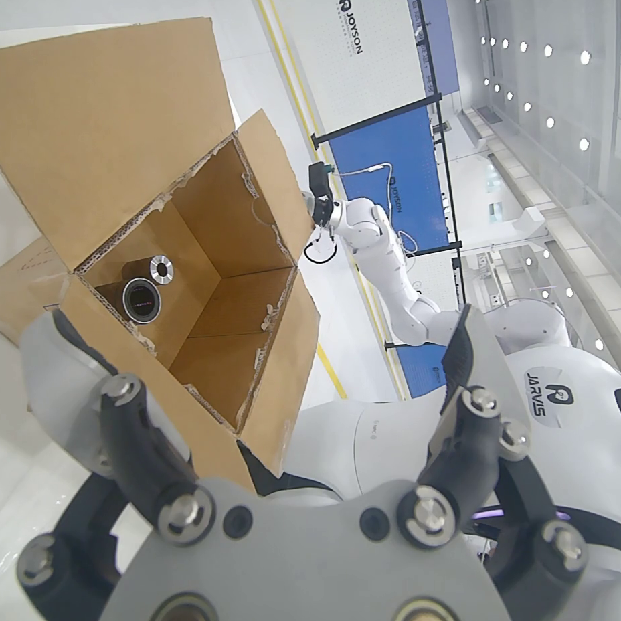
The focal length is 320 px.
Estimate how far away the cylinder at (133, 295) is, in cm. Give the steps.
True size ≈ 5.3 cm
Edges: (120, 281), (155, 318)
Size in the image = sqrt((155 - 120)^2 + (318 - 281)^2) = 51 px
Depth = focal length * true size / size in the image = 320 * 5.3 / 51 = 33.3 cm
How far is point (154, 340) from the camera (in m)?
0.439
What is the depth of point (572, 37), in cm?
431.7
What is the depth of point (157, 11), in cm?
137.1
